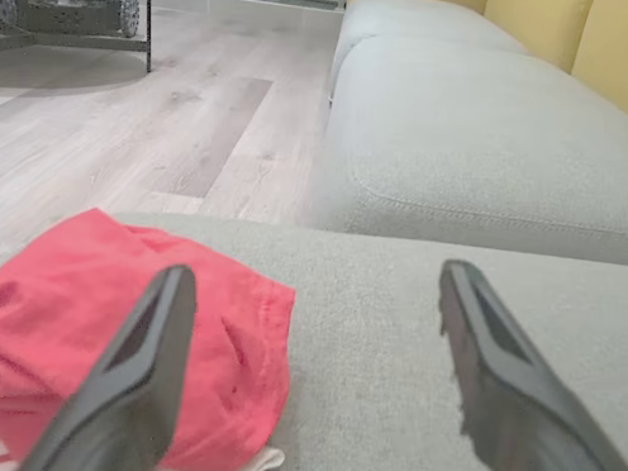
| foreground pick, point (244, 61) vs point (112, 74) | point (112, 74) |
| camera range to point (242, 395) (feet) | 0.9 |
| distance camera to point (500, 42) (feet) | 5.4 |
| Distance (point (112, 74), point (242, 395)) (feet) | 6.7 |
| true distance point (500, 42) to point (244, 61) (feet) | 3.7 |
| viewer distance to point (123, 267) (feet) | 0.9 |
